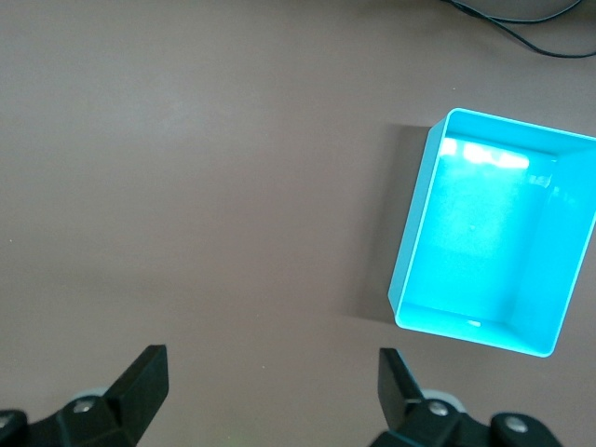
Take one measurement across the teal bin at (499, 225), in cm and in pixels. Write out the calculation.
Physical size ≈ 31.9 cm
Opposite edges: (470, 340), (525, 123)
Size in pixels = √((525 − 470)² + (340 − 123)²) = 224 px
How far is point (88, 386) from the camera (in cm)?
66.4
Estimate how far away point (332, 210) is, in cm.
61.3
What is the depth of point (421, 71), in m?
0.582
